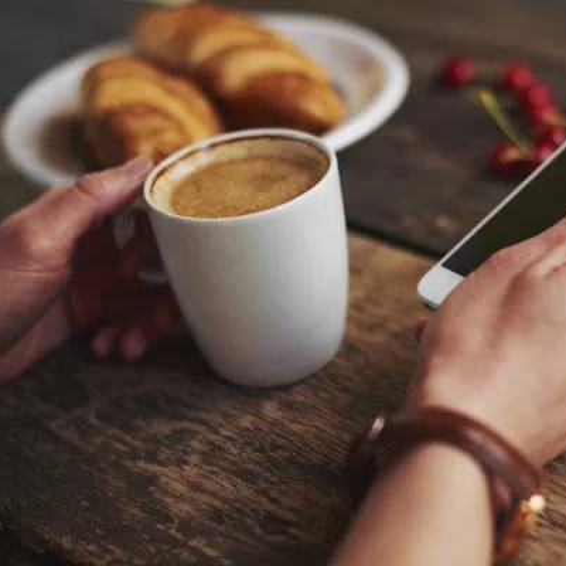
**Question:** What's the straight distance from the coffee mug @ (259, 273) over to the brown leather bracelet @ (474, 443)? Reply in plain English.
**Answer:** About 112 mm.

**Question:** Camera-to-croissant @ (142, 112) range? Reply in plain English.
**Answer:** Its depth is about 593 mm.

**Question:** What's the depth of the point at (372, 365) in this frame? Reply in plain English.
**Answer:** Maybe 492 mm.

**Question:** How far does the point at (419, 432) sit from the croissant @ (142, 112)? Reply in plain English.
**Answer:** Around 273 mm, point to point.

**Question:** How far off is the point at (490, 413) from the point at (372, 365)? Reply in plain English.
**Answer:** My estimate is 103 mm.

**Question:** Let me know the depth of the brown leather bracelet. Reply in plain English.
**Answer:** Roughly 386 mm from the viewpoint.

